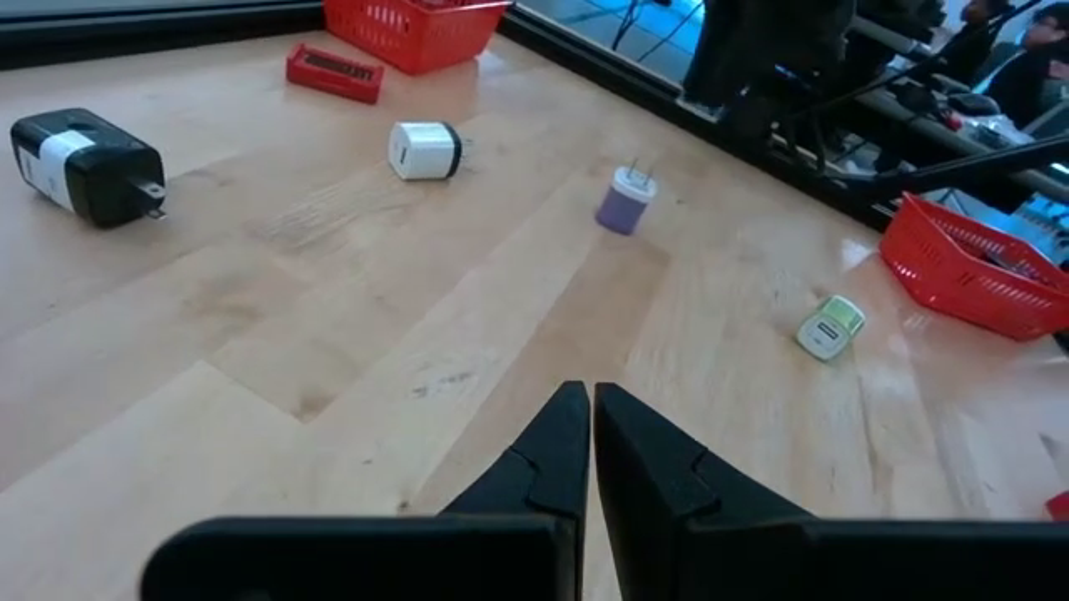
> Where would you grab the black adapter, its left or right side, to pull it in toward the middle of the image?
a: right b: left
a
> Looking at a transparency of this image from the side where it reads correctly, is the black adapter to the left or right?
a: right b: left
b
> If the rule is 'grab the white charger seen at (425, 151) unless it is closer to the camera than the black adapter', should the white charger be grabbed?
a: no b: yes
b
